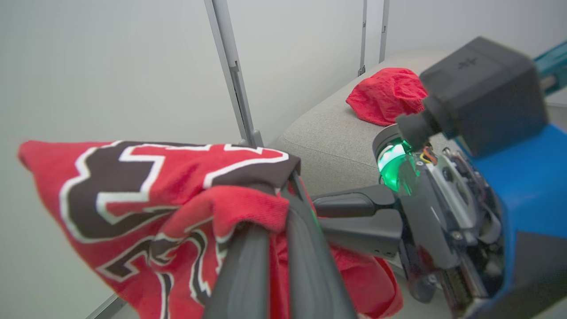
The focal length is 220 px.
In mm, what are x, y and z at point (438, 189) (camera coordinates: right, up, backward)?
(81, -19, -110)

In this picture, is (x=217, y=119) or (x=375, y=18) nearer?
(x=217, y=119)

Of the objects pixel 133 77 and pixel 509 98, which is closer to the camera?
pixel 509 98

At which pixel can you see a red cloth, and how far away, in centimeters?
[385,95], 45.6 centimeters

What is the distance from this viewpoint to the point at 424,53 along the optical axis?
961 mm

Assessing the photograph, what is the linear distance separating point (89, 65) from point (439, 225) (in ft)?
1.934

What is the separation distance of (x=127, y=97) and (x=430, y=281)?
1.952ft

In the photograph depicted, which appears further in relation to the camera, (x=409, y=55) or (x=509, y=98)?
(x=409, y=55)

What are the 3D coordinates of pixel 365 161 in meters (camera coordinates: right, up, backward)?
(0.165, -0.019, -0.431)

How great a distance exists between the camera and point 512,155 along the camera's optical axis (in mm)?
68

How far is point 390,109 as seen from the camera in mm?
458

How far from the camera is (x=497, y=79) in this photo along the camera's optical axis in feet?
0.200

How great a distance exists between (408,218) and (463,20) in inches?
56.25

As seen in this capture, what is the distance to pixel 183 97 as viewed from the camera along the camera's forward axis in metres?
0.582

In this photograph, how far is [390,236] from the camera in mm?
105

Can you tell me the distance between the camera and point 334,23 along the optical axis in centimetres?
110.1

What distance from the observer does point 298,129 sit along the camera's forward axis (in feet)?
1.887

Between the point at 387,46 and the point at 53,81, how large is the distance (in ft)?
5.336
